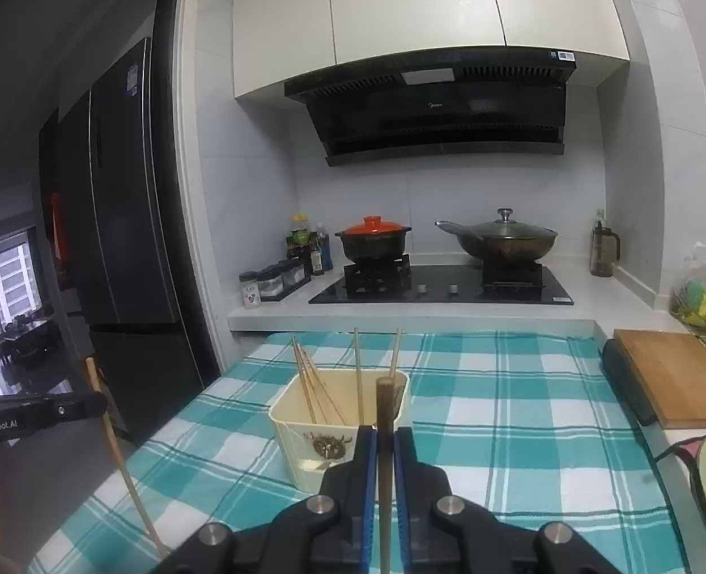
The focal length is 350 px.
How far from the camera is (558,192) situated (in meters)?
1.108

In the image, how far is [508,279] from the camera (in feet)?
3.126

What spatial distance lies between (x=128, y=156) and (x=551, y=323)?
135.5 centimetres

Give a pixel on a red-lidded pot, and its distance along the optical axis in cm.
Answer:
[375, 240], 106.3 cm

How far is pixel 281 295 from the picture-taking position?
1137 mm

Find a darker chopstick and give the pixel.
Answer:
(385, 484)

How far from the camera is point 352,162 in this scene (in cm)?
129.4

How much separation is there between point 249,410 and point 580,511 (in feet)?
1.901

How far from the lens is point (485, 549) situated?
54 millimetres

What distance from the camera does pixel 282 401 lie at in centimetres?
42.2

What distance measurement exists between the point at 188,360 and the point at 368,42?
1.149 metres

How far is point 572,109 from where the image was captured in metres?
0.999

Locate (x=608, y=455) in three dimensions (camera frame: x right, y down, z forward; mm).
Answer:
(361, 225, 350)

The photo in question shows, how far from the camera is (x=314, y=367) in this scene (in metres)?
0.482

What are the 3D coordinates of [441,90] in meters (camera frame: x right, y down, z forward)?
(0.266, -0.655, 0.986)

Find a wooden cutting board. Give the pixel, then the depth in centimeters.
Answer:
(678, 382), 34.5 centimeters

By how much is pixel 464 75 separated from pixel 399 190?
537 mm

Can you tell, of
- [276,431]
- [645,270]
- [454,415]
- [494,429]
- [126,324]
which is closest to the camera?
[276,431]

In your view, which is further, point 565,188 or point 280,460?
point 565,188

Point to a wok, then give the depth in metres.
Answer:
[502,240], 0.866 metres

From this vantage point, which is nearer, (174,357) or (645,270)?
(645,270)
